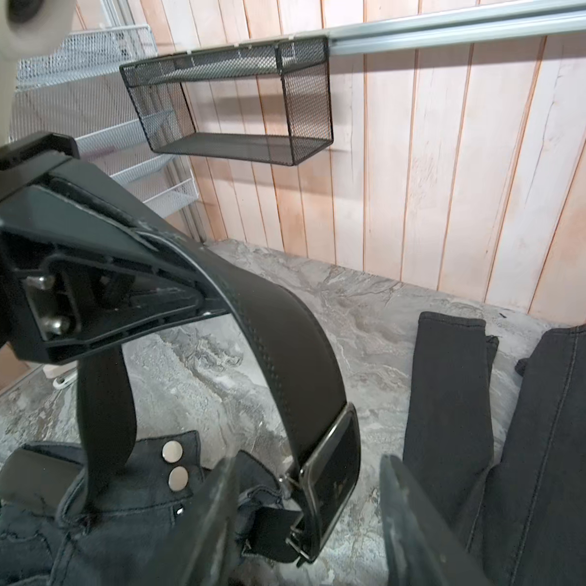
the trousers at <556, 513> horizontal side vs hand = right
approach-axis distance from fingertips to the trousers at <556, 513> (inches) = 5
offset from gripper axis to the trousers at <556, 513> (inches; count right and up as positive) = (9, -9)
